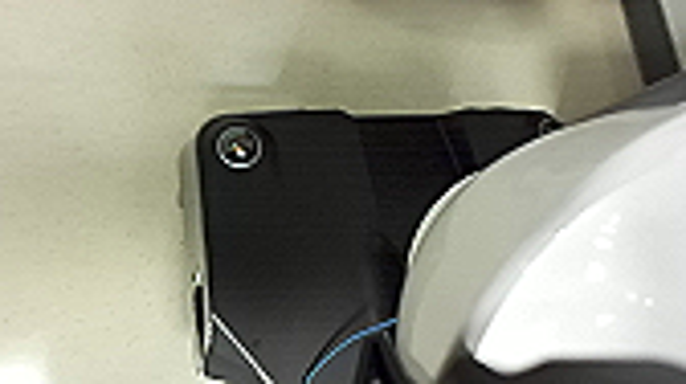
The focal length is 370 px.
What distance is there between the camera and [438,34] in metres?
0.97

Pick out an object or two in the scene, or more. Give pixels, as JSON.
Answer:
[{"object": "pale whitish bowl", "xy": [573, 255]}]

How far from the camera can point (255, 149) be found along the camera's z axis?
46.8 cm

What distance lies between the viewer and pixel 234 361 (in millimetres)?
405

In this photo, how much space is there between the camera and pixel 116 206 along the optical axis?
67.8 cm

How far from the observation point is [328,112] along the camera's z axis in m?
0.53

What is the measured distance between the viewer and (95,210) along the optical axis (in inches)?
26.34

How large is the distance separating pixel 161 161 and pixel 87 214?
0.15 meters

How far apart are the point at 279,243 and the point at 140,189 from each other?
39.3 cm

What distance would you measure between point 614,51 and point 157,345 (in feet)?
4.29

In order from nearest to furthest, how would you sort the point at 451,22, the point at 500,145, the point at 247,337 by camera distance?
1. the point at 247,337
2. the point at 500,145
3. the point at 451,22

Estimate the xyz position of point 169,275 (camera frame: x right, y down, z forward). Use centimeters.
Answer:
(-31.6, 15.2, 67.4)

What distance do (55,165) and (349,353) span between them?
24.53 inches

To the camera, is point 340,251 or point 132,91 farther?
point 132,91

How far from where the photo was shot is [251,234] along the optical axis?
446 millimetres

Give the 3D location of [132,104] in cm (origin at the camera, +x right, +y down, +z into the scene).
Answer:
(-41.1, -17.2, 72.3)

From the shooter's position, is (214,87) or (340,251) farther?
(214,87)

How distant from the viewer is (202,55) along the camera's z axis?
0.79 meters
